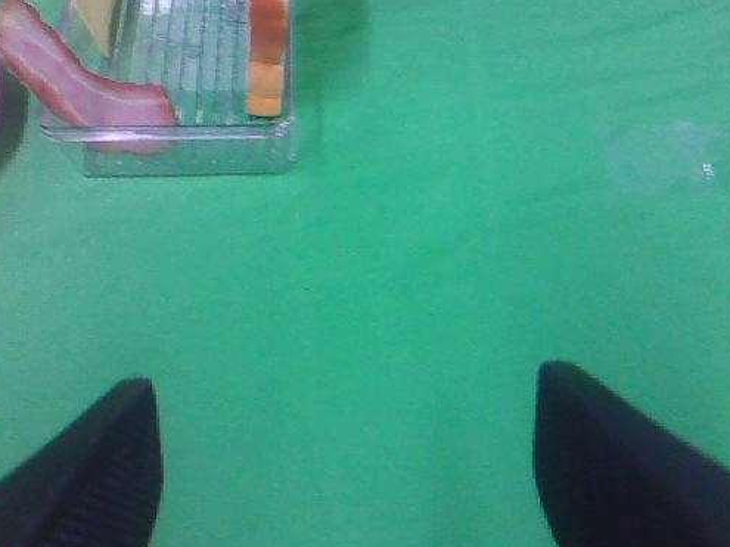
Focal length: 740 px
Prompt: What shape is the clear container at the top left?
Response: The part of it in view looks like a rectangular box with rounded corners.

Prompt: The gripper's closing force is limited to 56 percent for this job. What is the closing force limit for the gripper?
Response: 56 percent

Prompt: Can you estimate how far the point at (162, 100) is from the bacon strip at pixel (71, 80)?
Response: 5.1 centimetres

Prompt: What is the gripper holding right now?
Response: Nothing, it looks empty.

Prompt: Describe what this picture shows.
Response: A clear plastic container holding a bacon-like strip and an orange item sits at the top left of a green surface, with two dark gripper fingers at the bottom.

